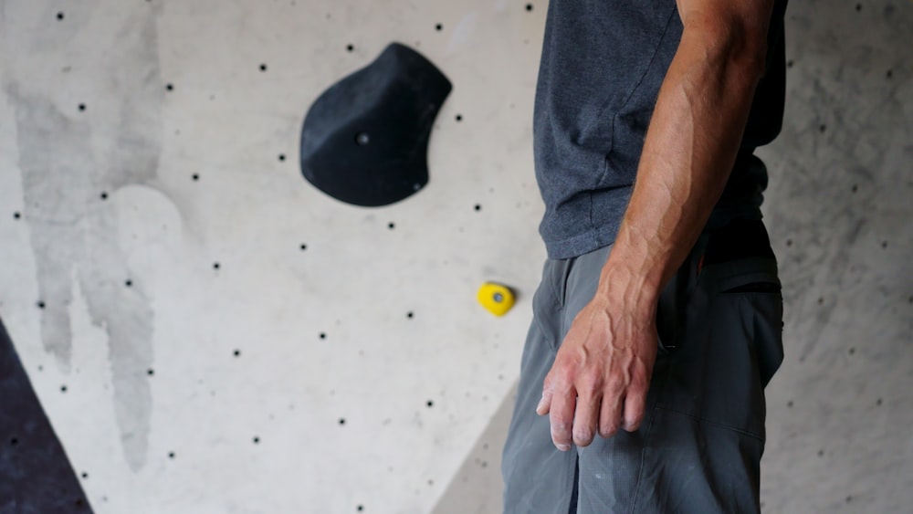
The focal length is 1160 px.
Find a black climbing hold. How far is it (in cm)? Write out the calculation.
Position in the image: (374, 129)
Edges: (329, 194), (424, 57)
Size in the image = √((424 − 329)² + (194 − 57)²) = 167 px
Physical size ≈ 30.0 cm
Depth = focal length × physical size ÷ size in the image = 1160 × 30.0 ÷ 167 = 208.4 cm
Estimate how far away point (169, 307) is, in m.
2.152
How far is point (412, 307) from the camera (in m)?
2.200
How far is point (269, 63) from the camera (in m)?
2.068
